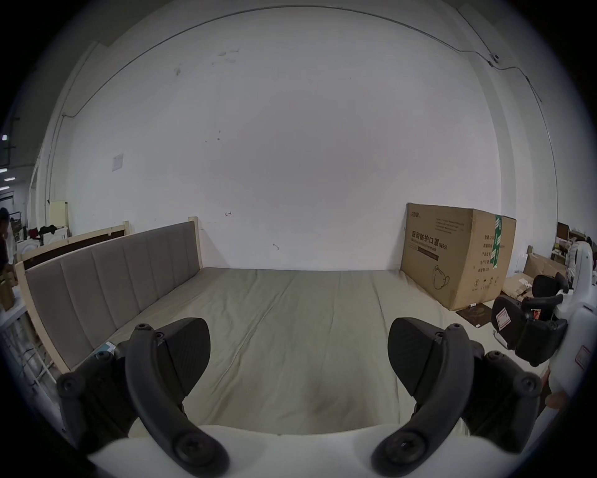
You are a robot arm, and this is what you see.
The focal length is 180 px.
How much distance separates the camera from point (429, 214)?
(A) 22.9 cm
(B) 43.9 cm
(C) 84.3 cm
(D) 11.9 cm
C
How much further from the lens than point (393, 310) is point (221, 218)?
(A) 14.9 cm
(B) 46.4 cm
(C) 26.3 cm
(D) 8.4 cm
B
So how far away from us is point (372, 184) in this picture?
(A) 61.1 cm
(B) 34.6 cm
(C) 108.1 cm
C
Which of point (217, 383) and point (347, 234) is at the front, depth-wise?
(A) point (347, 234)
(B) point (217, 383)
B
How far away does point (264, 325) sit from the point where this was shot?
(A) 11.3 cm
(B) 19.8 cm
(C) 60.9 cm
(D) 34.7 cm
C
Q: distance between point (217, 383) and point (347, 234)?
(A) 107.0 cm
(B) 180.1 cm
A
